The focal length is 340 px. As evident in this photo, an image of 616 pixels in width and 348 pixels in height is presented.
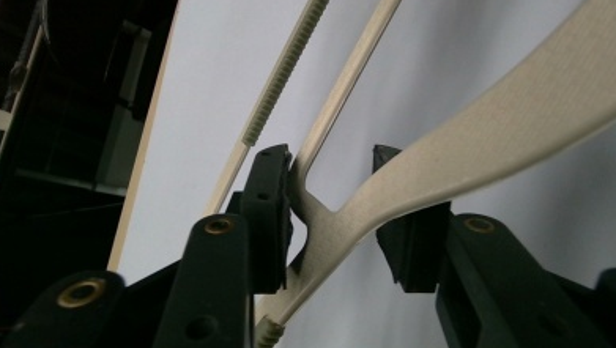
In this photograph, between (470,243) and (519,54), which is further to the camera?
(519,54)

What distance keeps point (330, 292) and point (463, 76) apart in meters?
0.126

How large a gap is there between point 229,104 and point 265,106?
0.178 meters

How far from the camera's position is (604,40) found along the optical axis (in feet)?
0.173

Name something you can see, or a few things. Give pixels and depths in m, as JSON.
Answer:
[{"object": "broad shoulder", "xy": [481, 134], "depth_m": 0.062}]

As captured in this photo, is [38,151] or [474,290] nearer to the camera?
[474,290]

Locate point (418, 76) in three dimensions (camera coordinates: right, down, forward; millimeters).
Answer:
(56, -50, 174)

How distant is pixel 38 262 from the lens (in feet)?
4.127

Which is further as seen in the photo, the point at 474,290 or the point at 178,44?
the point at 178,44

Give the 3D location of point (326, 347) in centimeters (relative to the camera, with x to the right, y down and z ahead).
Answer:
(1.0, 8.9, 17.4)

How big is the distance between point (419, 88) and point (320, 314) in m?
0.128

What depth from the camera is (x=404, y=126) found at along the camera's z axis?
6.83 inches

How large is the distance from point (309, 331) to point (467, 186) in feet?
0.491

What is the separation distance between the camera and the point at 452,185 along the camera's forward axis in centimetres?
6.5

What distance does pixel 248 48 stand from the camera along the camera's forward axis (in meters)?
0.303

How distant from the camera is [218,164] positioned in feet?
0.957

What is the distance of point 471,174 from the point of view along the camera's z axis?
0.202 ft

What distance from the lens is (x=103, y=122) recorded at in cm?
135.9
